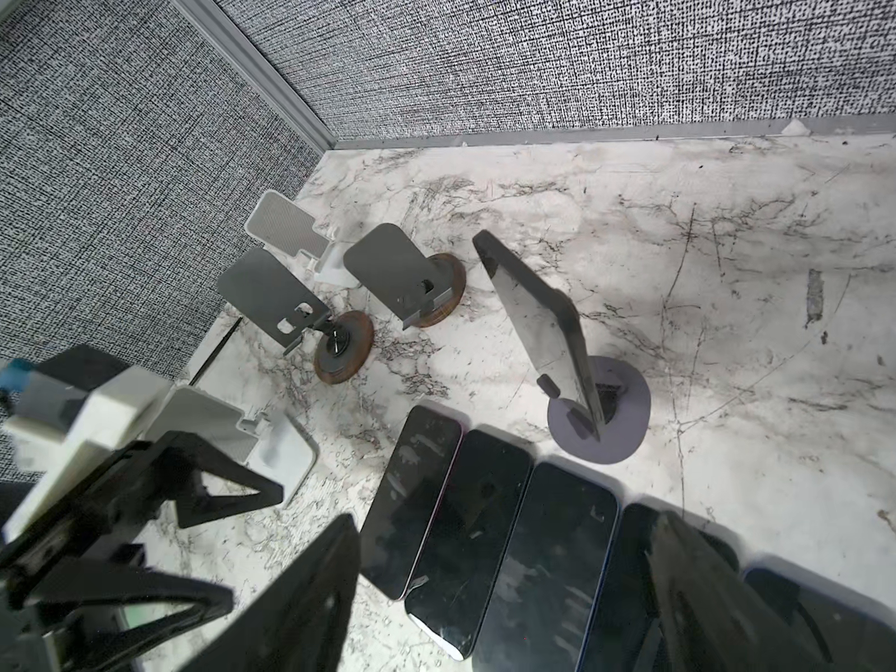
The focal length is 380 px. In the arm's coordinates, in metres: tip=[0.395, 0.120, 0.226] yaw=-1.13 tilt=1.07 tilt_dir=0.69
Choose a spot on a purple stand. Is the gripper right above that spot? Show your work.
Purple stand: pixel (624, 432)
Spot straight below the gripper: (621, 553)
Offset right in the picture ≈ 0.014 m
Offset up in the picture ≈ 0.077 m
Picture right, in the arm's axes = (cos(yaw), sin(yaw)) = (cos(-1.13), sin(-1.13)) = (0.427, -0.904)
Picture up, in the arm's axes = (-sin(yaw), cos(yaw)) = (0.904, 0.427)
Move = offset right × picture right + offset up × picture up = 0.014 × (0.427, -0.904) + 0.077 × (0.904, 0.427) = (0.076, 0.020) m
Goal = tip + move = (0.395, 0.120) + (0.076, 0.020) = (0.471, 0.140) m
Distance to move = √(0.076² + 0.020²) = 0.079 m
Lined up (within 0.02 m)? 0.079 ≥ 0.02, so no
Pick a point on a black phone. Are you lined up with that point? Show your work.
Black phone: pixel (400, 516)
Spot straight below the gripper: (621, 553)
Offset right in the picture ≈ -0.193 m
Offset up in the picture ≈ 0.031 m
Picture right, in the arm's axes = (cos(yaw), sin(yaw)) = (cos(-1.13), sin(-1.13)) = (0.427, -0.904)
Picture up, in the arm's axes = (-sin(yaw), cos(yaw)) = (0.904, 0.427)
Move = offset right × picture right + offset up × picture up = -0.193 × (0.427, -0.904) + 0.031 × (0.904, 0.427) = (-0.054, 0.188) m
Goal = tip + move = (0.395, 0.120) + (-0.054, 0.188) = (0.341, 0.308) m
Distance to move = √((-0.054)² + 0.188²) = 0.196 m
Lined up (within 0.02 m)? 0.196 ≥ 0.02, so no
